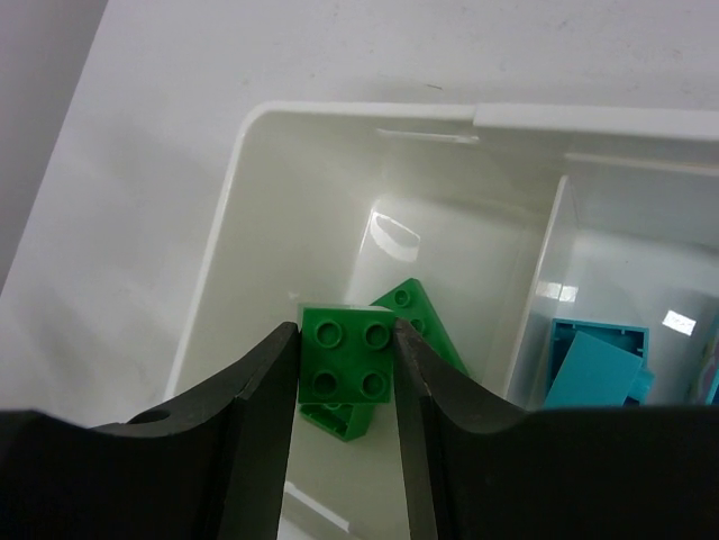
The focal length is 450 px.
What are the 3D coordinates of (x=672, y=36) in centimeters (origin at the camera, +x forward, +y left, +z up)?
(18.7, -13.2, 10.1)

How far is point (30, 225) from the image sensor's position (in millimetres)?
459

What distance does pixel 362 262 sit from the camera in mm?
247

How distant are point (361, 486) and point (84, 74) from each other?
0.468 m

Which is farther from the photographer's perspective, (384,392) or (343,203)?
(343,203)

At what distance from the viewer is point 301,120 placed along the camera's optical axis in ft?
0.568

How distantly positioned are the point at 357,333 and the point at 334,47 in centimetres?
21.6

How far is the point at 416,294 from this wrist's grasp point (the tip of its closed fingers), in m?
0.069

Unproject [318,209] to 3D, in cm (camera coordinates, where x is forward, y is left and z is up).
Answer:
(21.6, 2.1, 3.1)

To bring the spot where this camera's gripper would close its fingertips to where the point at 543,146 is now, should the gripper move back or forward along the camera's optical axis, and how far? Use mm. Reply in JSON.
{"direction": "back", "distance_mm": 20}

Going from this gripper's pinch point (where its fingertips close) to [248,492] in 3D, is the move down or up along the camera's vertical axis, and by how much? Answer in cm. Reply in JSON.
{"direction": "down", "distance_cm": 2.1}

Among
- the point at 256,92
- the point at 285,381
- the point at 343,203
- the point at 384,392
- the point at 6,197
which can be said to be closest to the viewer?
the point at 285,381

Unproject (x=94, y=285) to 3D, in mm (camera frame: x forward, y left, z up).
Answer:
(383, 232, -10)

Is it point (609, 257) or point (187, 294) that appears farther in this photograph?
point (187, 294)

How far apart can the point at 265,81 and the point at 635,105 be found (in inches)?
8.95

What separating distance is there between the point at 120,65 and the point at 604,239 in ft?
1.424

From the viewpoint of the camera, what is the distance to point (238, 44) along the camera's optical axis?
0.327 metres

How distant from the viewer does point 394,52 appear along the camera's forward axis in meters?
0.257

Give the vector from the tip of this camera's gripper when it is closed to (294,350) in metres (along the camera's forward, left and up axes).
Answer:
(-0.018, 0.015, -0.004)

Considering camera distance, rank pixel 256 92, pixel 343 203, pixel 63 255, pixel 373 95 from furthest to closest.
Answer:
pixel 63 255, pixel 256 92, pixel 373 95, pixel 343 203

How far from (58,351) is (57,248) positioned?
0.100 metres

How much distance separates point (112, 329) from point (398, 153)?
30.0cm

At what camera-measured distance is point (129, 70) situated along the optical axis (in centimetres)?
40.0

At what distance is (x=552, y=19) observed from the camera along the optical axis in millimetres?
213

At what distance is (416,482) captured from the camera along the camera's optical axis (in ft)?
0.281

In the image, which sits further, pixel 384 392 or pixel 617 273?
pixel 617 273

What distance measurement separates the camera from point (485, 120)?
0.420 ft
